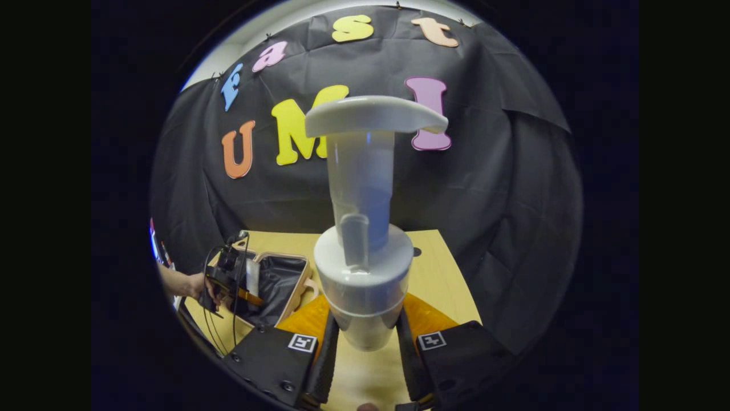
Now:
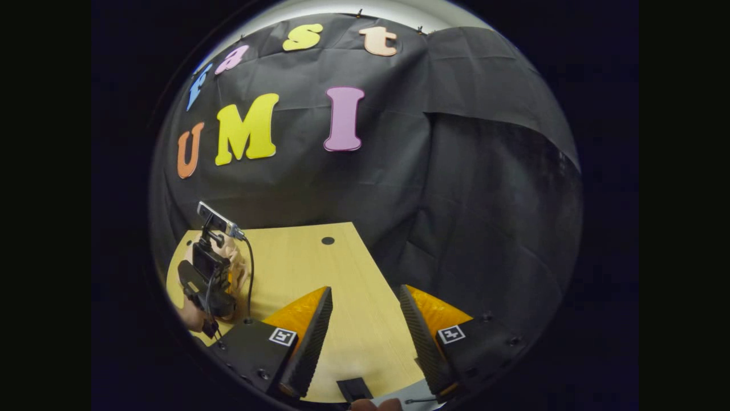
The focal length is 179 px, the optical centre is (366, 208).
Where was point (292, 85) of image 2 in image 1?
[361, 77]
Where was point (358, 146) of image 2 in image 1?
[448, 146]
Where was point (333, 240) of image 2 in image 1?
[419, 250]
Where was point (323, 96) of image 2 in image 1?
[401, 88]
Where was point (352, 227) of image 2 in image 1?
[439, 236]
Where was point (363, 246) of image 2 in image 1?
[450, 258]
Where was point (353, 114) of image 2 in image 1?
[439, 108]
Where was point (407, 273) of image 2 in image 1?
[481, 286]
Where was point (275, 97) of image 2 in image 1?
[343, 89]
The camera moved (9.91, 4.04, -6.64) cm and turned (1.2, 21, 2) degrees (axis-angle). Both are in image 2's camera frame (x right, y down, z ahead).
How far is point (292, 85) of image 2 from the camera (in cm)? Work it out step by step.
In image 1: (361, 77)
Lens distortion: too large to triangulate
Depth by eye: about 55.1 cm
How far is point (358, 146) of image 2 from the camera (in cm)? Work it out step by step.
In image 1: (448, 146)
Lens distortion: too large to triangulate
Depth by eye: about 72.5 cm
